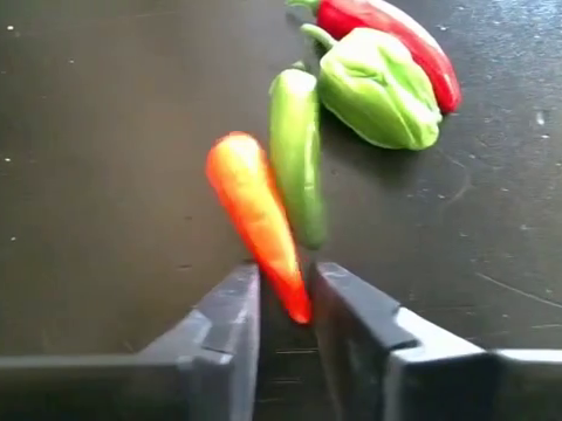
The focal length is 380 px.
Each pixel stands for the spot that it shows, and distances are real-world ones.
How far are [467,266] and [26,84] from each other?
0.492ft

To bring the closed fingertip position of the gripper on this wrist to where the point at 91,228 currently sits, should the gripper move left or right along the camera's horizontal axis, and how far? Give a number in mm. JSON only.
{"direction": "left", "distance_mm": 61}

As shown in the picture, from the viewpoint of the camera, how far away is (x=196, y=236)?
111 millimetres

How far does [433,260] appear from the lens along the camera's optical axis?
11.0cm

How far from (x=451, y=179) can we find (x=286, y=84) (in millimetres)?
57

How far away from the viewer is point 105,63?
12.1cm

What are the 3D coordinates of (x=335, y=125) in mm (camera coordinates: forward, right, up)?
(116, 16, 26)

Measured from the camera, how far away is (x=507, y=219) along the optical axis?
0.112 m

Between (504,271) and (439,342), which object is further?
(504,271)

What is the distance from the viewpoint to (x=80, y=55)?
122mm

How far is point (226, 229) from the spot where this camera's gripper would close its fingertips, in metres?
0.023

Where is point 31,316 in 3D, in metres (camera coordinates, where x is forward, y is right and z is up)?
(0.107, -0.075, -0.032)

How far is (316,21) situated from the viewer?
0.121 m

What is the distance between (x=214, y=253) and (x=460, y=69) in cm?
9.4

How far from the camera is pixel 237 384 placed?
0.201 feet

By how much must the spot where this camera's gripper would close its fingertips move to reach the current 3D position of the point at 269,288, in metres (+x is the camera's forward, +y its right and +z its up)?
(-0.008, -0.006, -0.002)

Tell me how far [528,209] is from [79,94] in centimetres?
14.3

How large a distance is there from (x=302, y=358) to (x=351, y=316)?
0.034 m

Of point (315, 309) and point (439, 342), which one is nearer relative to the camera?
point (439, 342)

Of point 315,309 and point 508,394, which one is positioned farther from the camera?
point 315,309

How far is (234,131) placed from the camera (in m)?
0.116

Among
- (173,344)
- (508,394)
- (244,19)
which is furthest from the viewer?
(244,19)

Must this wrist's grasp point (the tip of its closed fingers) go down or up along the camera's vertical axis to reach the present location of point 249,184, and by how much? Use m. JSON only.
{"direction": "up", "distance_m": 0.025}

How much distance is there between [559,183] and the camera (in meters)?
0.114

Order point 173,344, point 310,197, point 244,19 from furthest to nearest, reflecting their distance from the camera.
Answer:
point 244,19 > point 310,197 > point 173,344

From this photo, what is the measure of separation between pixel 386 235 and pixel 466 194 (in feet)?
0.086

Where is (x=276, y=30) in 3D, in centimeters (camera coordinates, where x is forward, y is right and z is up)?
(12.2, -0.2, 5.8)
